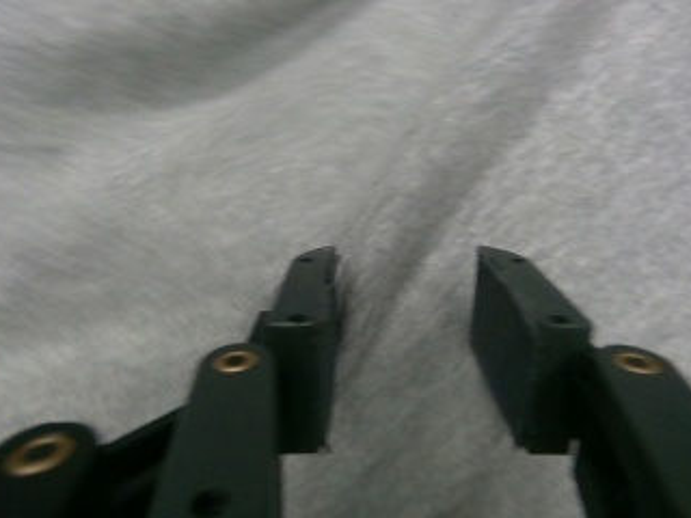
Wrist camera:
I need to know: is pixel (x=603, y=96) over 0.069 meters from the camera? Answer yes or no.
yes
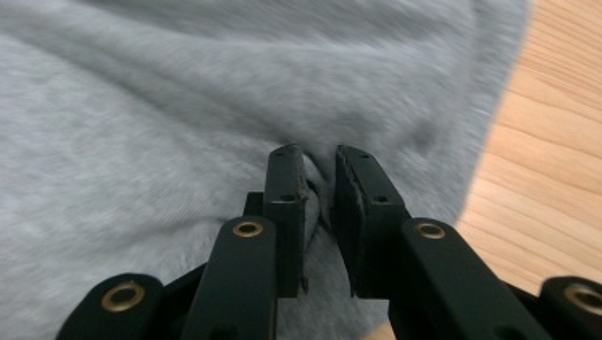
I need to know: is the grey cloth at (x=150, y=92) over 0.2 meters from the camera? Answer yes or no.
no
